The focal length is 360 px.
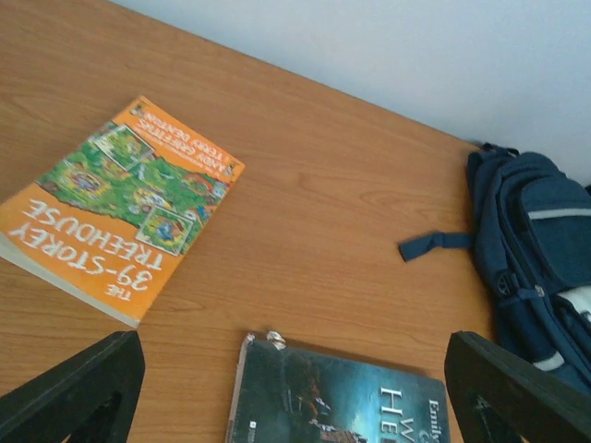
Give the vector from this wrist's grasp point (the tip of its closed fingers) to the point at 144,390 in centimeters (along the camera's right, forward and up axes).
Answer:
(-11.5, 18.2, -9.5)

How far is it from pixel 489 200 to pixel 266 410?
1.398ft

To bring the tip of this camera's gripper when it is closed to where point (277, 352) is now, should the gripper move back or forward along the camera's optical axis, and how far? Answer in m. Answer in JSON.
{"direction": "forward", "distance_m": 0.219}

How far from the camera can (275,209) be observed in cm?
41.3

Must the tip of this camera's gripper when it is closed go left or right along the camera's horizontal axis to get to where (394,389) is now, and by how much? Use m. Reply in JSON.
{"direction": "right", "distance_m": 0.097}

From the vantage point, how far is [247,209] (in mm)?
397

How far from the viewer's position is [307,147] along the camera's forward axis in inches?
19.04

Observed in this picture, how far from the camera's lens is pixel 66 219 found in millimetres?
285

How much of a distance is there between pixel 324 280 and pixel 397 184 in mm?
213

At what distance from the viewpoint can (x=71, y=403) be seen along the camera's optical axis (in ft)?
0.217

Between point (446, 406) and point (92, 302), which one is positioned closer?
point (92, 302)

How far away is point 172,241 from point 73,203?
8.4 centimetres

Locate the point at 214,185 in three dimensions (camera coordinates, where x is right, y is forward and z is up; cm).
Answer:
(-7.9, 36.9, 3.9)

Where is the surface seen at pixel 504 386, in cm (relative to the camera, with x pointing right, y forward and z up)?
(4.1, 6.8, -3.1)

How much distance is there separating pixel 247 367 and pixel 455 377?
0.780 ft

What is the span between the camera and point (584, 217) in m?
0.550

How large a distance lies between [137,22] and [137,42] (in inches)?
1.52

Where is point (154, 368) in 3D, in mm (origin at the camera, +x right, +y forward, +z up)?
(-110, 287, -116)

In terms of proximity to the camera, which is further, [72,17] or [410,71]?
[410,71]

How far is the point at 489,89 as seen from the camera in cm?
58.0

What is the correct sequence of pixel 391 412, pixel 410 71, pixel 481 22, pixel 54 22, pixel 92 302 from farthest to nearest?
pixel 410 71, pixel 481 22, pixel 54 22, pixel 391 412, pixel 92 302

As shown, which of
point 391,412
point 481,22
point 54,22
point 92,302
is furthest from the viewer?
point 481,22

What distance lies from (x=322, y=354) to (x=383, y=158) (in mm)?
324

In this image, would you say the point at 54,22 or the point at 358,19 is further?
the point at 358,19

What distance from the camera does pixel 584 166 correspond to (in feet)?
2.439

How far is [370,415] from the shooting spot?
1.052 ft

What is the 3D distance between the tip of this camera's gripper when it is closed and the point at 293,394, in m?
0.234
